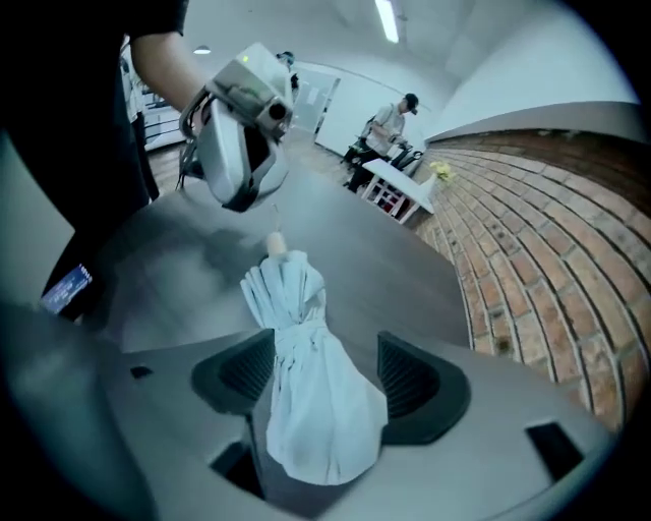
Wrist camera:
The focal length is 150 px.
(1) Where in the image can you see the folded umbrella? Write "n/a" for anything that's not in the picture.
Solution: (293, 300)
